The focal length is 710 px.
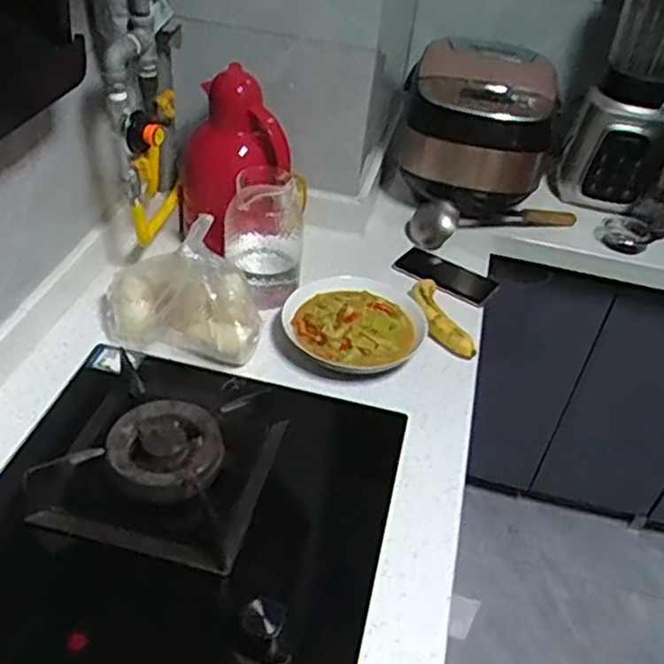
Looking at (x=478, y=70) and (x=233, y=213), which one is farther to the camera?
(x=478, y=70)

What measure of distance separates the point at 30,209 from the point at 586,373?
41.97 inches

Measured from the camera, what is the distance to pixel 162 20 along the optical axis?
3.003ft

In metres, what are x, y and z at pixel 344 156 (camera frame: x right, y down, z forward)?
(0.021, -0.283, 1.138)

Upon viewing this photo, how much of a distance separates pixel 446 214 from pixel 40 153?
61.2 cm

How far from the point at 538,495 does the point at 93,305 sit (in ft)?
3.710

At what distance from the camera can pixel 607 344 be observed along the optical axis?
1.349 m

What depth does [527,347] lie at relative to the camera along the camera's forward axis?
141.3 cm

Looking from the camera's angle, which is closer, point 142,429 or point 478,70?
point 142,429

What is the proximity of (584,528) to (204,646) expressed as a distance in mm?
1201

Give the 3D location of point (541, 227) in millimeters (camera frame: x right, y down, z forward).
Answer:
(358, -178, 1211)

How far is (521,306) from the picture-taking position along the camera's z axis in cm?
131.9

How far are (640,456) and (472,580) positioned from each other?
0.445m

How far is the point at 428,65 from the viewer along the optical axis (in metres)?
1.104

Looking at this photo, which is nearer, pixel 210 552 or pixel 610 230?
pixel 210 552

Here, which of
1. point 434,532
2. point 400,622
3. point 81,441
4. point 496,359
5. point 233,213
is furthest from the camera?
point 496,359

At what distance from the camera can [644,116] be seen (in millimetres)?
1110

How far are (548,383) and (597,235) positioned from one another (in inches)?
14.95

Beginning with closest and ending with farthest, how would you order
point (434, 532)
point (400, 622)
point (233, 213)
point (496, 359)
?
point (400, 622) < point (434, 532) < point (233, 213) < point (496, 359)

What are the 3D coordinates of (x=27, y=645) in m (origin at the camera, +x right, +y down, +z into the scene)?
(-0.271, 0.280, 0.632)

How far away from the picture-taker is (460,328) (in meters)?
0.980

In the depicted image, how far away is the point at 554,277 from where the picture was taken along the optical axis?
1.226 m

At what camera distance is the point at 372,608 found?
27.48 inches
